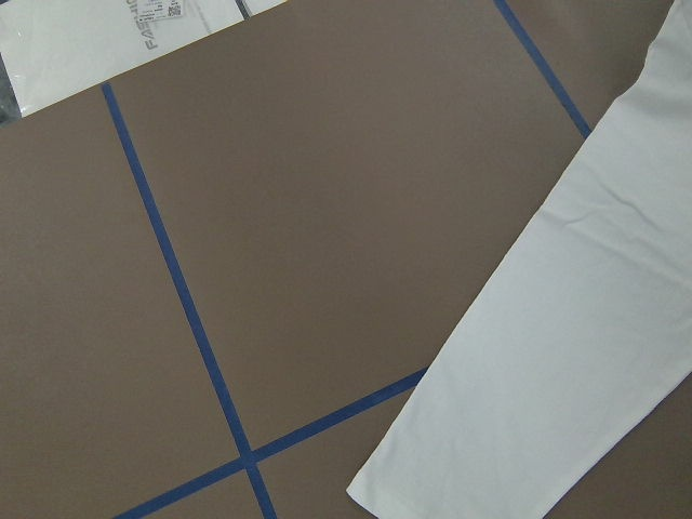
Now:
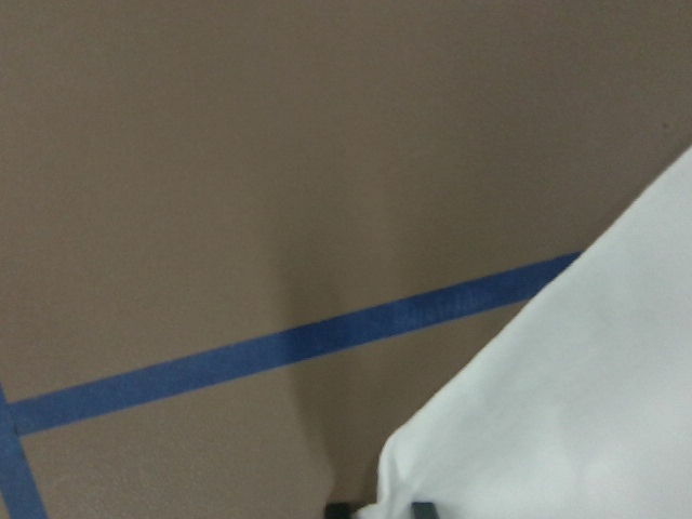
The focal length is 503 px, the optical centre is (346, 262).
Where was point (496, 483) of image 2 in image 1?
[422, 455]
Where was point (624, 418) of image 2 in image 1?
[465, 423]
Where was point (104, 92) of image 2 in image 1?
[271, 344]
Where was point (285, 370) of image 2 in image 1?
[339, 424]
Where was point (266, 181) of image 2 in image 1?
[323, 361]
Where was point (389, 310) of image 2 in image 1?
[371, 397]
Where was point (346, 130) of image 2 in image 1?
[345, 340]
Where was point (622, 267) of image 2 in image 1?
[448, 367]
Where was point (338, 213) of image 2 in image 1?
[348, 367]
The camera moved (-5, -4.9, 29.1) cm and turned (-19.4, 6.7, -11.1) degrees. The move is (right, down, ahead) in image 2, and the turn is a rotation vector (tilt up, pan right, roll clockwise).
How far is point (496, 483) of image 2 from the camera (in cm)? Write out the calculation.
Match in image 1: (422, 455)
Lens distortion: small
With the camera's turn undone = (422, 455) rotated by (19.4, -6.7, 11.1) degrees = (340, 281)
Disparity in y = 281 - 483 = -202 px
Pixels from centre = 281 - 262 = 19 px
Depth = (focal length × move down - pixels from centre × move ahead) / disparity = (503 × (-4.9) - 19 × 29.1) / (-202) = (-2464.7 - 552.9) / (-202) = -3017.6 / (-202) = 14.9 cm
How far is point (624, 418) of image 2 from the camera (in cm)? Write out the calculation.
Match in image 1: (465, 423)
Lens distortion: small
With the camera's turn undone = (465, 423) rotated by (19.4, -6.7, 11.1) degrees = (385, 260)
Disparity in x = 385 - 624 = -239 px
Pixels from centre = 385 - 346 = 39 px
Depth = (focal length × move right - pixels from centre × move ahead) / disparity = (503 × (-5) - 39 × 29.1) / (-239) = (-2515 - 1134.9) / (-239) = -3649.9 / (-239) = 15.3 cm
